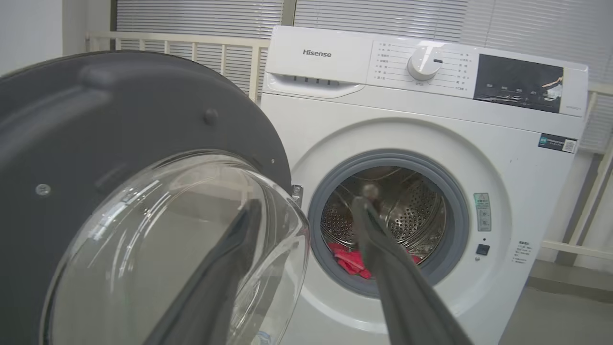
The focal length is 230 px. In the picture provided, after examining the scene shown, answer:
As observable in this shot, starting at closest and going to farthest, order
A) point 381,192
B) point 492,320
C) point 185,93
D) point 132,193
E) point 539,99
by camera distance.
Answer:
point 132,193
point 185,93
point 539,99
point 492,320
point 381,192

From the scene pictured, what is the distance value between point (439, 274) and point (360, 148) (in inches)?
12.77

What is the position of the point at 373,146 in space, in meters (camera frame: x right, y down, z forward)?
(0.135, -0.079, 0.473)

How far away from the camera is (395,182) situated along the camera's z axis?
2.668 feet

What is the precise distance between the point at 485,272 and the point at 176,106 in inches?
24.66

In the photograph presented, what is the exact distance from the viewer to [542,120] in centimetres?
39.8

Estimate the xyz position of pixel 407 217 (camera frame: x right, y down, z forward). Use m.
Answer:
(0.360, 0.115, 0.834)

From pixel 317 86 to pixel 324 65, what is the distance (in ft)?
0.128

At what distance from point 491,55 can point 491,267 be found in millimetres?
417

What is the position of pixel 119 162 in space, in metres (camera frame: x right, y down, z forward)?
(-0.140, -0.017, 0.170)

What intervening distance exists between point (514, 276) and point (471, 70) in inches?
16.36

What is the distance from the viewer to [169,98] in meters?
0.202

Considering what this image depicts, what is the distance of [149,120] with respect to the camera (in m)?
0.190

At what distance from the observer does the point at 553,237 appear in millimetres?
1286

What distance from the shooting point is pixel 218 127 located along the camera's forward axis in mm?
256

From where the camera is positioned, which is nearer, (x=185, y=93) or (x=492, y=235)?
(x=185, y=93)

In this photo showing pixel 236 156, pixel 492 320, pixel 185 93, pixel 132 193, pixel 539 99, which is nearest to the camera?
pixel 132 193

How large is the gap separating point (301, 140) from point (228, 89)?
0.766 ft

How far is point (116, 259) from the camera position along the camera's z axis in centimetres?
16.0

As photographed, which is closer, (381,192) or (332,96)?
(332,96)

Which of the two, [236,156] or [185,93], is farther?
[236,156]

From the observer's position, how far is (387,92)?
0.436 meters

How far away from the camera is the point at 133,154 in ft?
0.582
